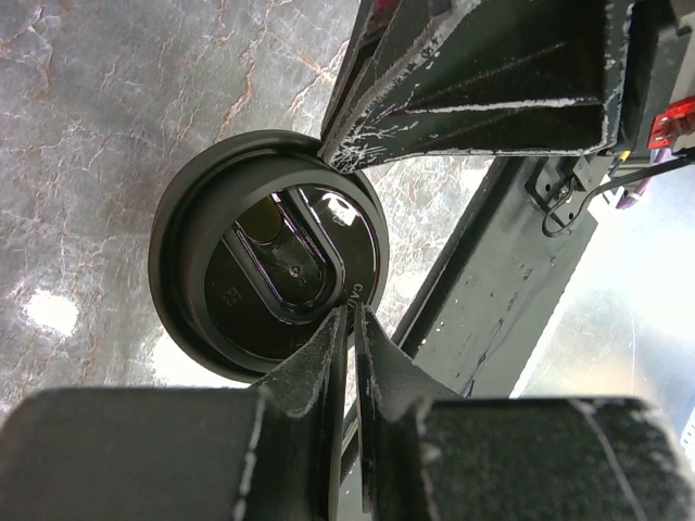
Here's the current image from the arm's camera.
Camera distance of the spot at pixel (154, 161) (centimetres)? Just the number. 20.8
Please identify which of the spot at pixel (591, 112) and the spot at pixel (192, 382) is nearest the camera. spot at pixel (591, 112)
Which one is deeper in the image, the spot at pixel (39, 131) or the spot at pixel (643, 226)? spot at pixel (643, 226)
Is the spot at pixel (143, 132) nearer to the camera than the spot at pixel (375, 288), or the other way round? spot at pixel (375, 288)
